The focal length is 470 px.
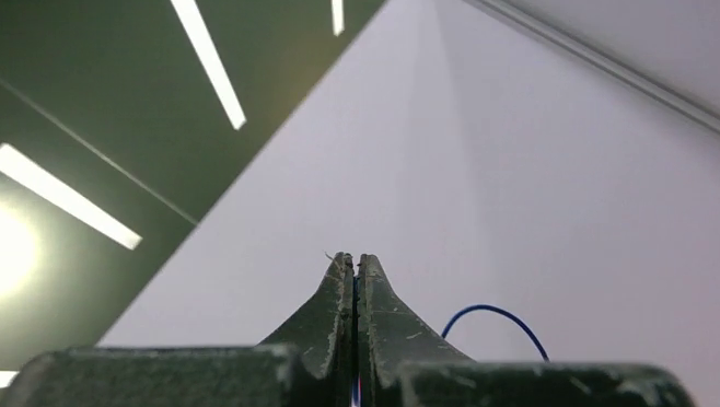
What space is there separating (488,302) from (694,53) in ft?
1.68

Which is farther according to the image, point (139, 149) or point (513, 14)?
point (139, 149)

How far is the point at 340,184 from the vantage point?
782mm

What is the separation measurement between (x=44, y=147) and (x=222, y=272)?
1.914ft

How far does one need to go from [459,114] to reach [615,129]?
0.899ft

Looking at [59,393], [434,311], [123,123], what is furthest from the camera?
[123,123]

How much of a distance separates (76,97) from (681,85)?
3.965ft

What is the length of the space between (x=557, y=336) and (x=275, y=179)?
0.50 meters

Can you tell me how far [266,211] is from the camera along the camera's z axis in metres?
0.76

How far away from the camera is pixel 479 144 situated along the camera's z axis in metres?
0.81

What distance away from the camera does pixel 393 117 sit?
32.38 inches

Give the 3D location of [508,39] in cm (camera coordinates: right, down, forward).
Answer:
(27.5, -30.4, 87.7)

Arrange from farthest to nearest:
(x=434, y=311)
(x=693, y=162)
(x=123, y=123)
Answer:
1. (x=123, y=123)
2. (x=693, y=162)
3. (x=434, y=311)

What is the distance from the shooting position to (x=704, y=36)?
0.71 m

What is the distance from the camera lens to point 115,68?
3.644ft

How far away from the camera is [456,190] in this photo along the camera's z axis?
30.80 inches

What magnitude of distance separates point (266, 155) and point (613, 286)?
0.59 metres

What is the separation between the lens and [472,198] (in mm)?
779

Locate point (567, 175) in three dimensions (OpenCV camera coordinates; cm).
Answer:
(34.8, -4.7, 79.4)

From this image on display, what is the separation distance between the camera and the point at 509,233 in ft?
2.50

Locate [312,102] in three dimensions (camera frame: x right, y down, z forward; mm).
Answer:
(-83, -177, 827)

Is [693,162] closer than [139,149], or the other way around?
[693,162]

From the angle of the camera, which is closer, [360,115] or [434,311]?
[434,311]
